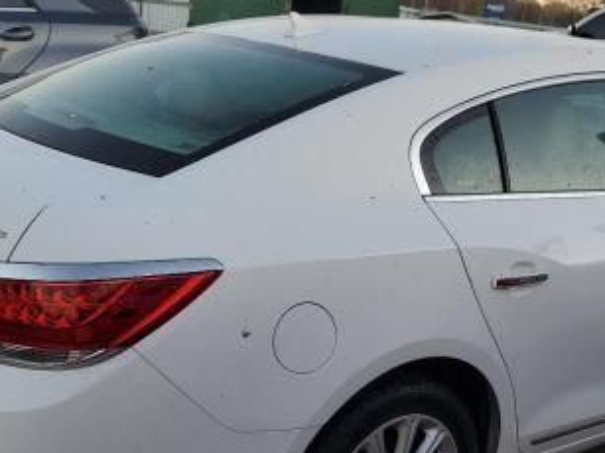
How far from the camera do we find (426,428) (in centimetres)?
268

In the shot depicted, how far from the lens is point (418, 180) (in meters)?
2.66

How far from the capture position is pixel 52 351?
2115 millimetres

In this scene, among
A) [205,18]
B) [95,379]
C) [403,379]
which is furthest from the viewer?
[205,18]

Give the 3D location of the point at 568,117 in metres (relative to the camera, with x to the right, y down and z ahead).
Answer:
(0.84, -0.34, 3.13)

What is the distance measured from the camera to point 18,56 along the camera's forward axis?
22.8 feet

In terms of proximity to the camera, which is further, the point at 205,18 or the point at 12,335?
the point at 205,18

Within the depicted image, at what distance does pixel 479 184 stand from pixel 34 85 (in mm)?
1473

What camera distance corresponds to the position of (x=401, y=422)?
2.59 meters

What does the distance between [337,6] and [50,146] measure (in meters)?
15.7

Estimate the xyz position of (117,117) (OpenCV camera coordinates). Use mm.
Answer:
(-506, -297, 2815)

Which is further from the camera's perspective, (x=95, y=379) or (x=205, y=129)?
(x=205, y=129)

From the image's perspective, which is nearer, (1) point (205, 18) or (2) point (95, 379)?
(2) point (95, 379)

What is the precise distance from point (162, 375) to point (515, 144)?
4.41 ft

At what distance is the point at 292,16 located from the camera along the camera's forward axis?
3587 millimetres

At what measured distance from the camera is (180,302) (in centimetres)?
215

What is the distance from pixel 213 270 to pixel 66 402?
1.36 ft

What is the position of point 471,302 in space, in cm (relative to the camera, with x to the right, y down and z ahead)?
(45, 20, 265)

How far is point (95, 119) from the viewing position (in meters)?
2.82

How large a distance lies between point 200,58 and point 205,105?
17.0 inches

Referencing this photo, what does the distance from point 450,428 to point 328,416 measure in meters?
0.50

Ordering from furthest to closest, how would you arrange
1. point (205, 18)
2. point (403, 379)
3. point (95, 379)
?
point (205, 18), point (403, 379), point (95, 379)

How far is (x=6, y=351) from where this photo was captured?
2152 mm
